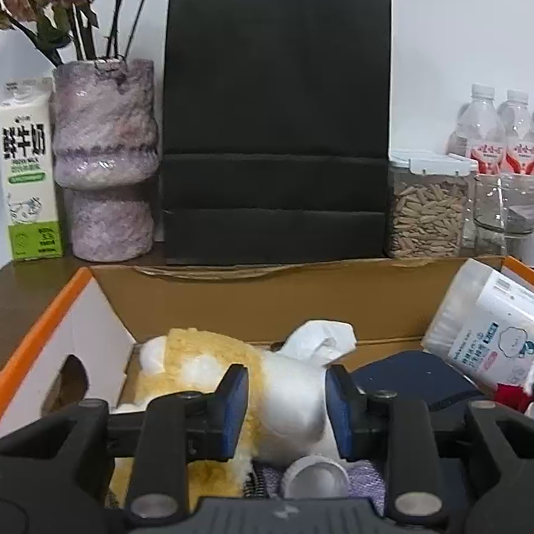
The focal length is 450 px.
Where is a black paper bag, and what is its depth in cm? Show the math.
Position in the image: (277, 124)
Opposite edges: (162, 123), (389, 125)
Apparent size = sqrt((389 - 162)^2 + (125 - 123)^2) = 227 px
Actual size: about 25.2 cm
Distance = focal length * actual size / apparent size = 450 * 25.2 / 227 = 50.0 cm
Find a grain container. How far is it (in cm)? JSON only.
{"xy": [428, 207], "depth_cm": 51.8}
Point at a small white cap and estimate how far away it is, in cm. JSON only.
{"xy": [315, 477], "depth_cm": 18.5}
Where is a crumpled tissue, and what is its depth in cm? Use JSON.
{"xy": [321, 338], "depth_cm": 27.6}
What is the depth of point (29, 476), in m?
0.060
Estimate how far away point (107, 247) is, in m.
0.513
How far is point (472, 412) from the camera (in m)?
0.089
